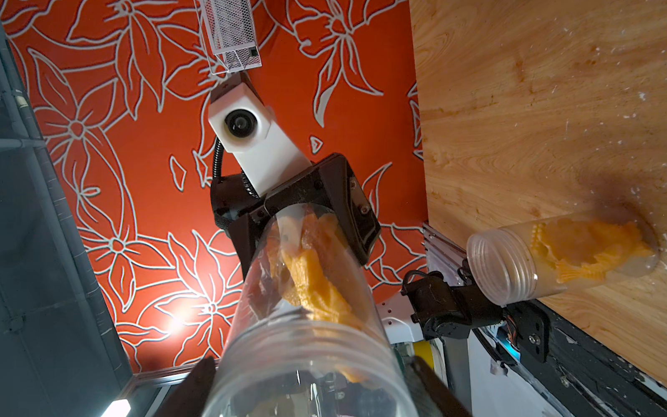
(1) the depth at point 441,38 (cm)?
Solution: 53.1 centimetres or so.
(2) Point 16,58 closer than point 608,303?
Solution: No
(3) What's the camera depth reading for point 216,236 (cm)?
Solution: Estimated at 74.1 centimetres.
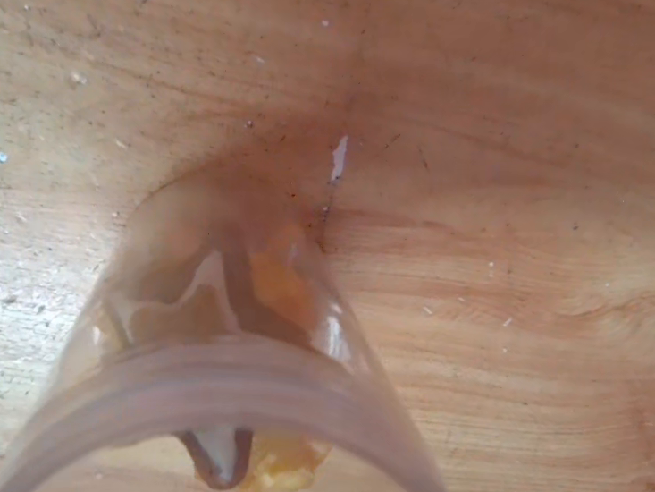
(4) the depth at point 461,460 (cm)?
Solution: 21.2 centimetres or so.
(5) Point 521,10 closer than point 536,471?
Solution: Yes
(6) What's the camera depth reading for point 482,341 (cm)?
Solution: Estimated at 20.1 centimetres.
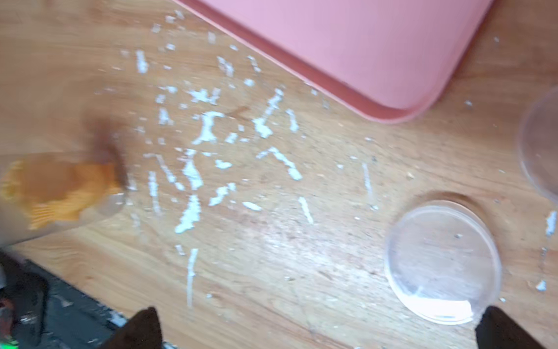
(7) the depth at point 201,332 (cm)?
Solution: 30.6 centimetres or so.
(8) Point 499,182 closer than point 241,162?
Solution: Yes
(9) What's the camera depth reading for point 551,81 (cm)?
Solution: Estimated at 15.6 centimetres.
